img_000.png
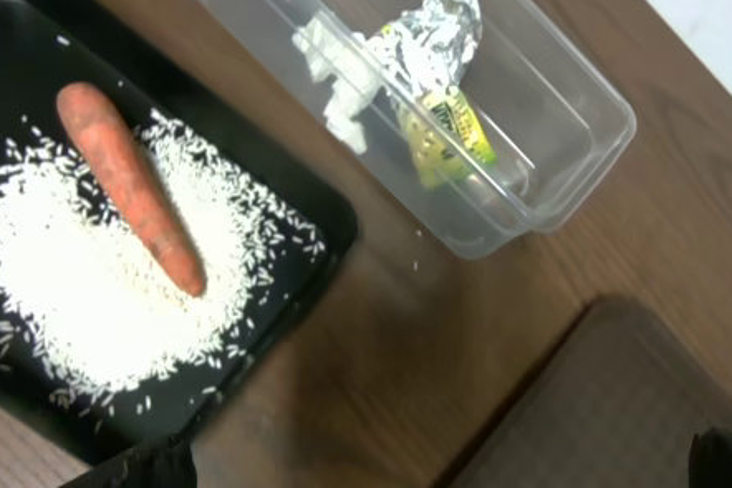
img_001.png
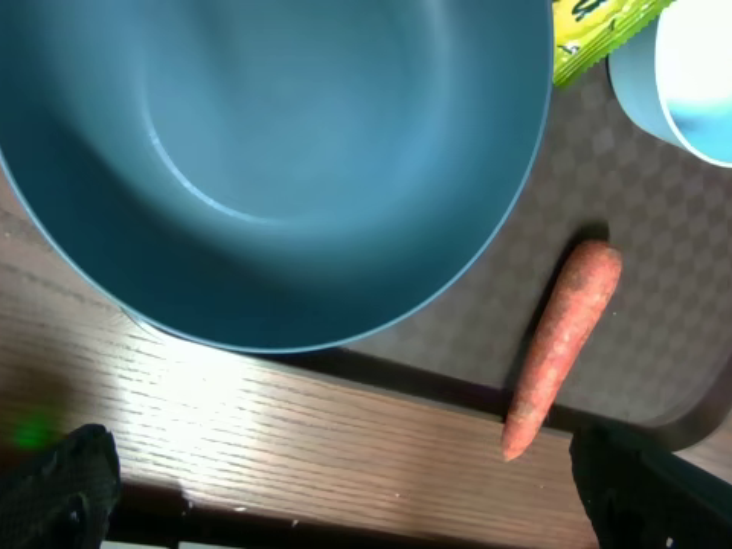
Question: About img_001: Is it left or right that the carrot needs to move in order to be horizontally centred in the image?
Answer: left

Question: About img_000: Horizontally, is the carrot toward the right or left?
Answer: left

